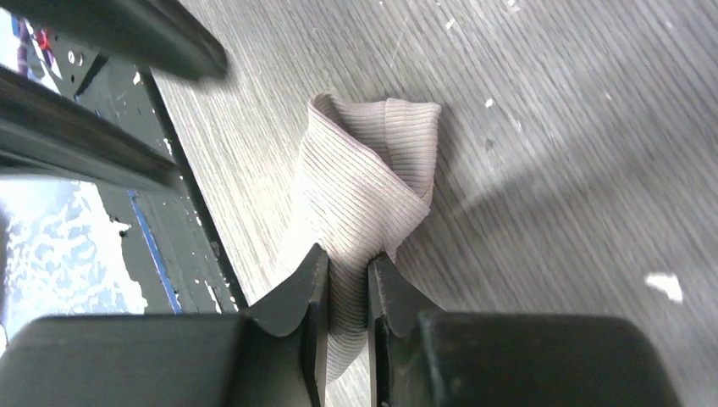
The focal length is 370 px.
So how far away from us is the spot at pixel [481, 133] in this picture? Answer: around 5.5 inches
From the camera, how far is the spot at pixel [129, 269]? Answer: around 11.3 inches
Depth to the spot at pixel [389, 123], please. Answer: around 5.7 inches
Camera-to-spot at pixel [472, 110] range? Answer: around 5.5 inches
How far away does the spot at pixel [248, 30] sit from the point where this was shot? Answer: around 7.7 inches
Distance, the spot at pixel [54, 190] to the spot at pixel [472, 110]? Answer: around 15.3 inches
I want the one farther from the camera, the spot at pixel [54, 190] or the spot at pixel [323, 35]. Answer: the spot at pixel [54, 190]
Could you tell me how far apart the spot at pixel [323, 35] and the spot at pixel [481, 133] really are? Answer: around 3.4 inches
